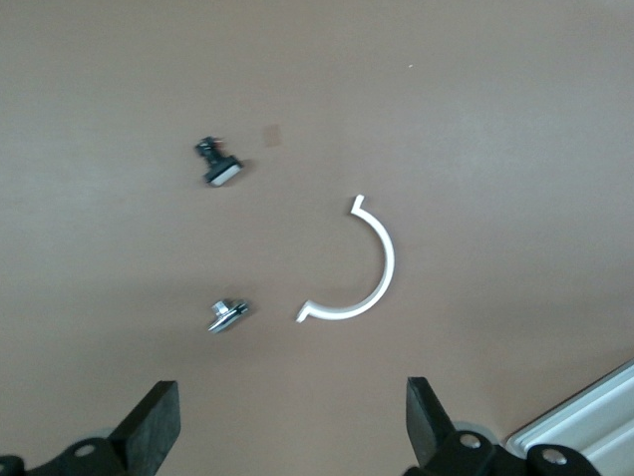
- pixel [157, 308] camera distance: 56.8 cm
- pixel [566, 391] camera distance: 56.6 cm
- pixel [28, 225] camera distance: 56.2 cm
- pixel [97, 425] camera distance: 58.2 cm
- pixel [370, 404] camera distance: 57.3 cm
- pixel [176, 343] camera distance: 57.1 cm
